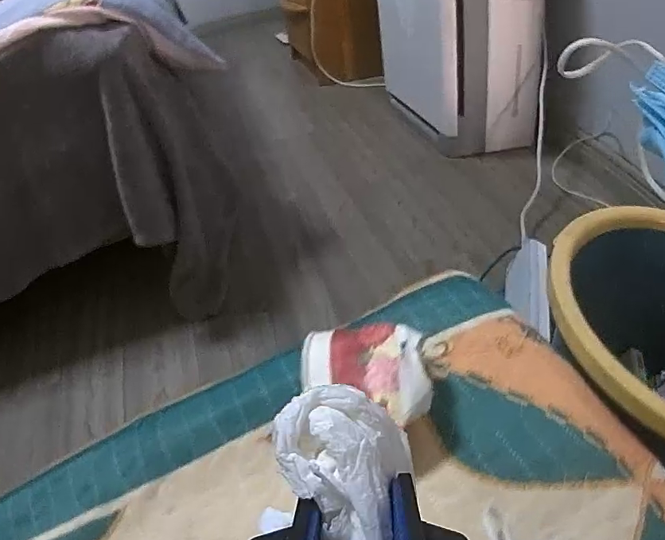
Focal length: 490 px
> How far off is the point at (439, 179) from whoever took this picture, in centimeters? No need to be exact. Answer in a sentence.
Seen from the camera, the point at (439, 179) lies at a depth of 97 cm.
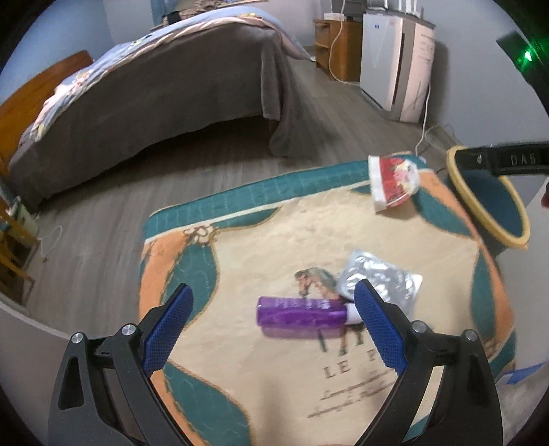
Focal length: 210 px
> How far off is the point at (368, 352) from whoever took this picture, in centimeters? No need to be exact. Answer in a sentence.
Seen from the camera, the point at (368, 352) lies at a depth of 18 cm.
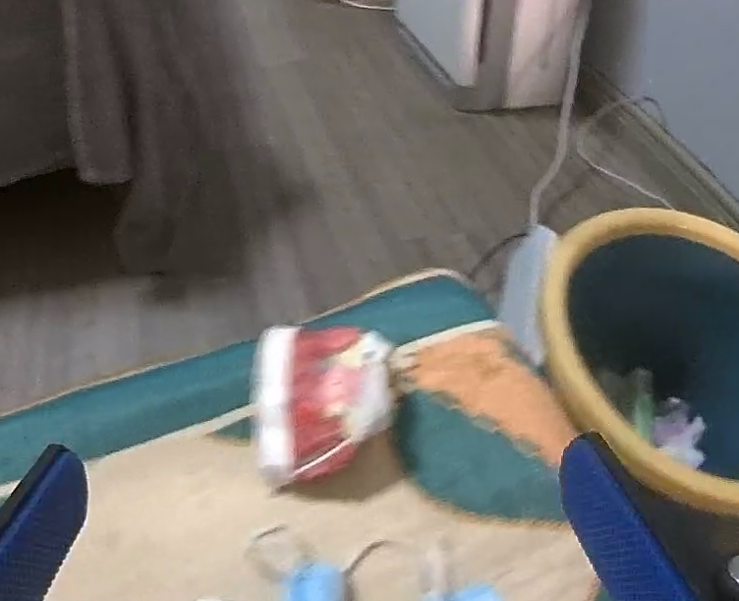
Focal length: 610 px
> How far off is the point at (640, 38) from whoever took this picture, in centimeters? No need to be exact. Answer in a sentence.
Seen from the camera, the point at (640, 38) lies at a depth of 91 cm.
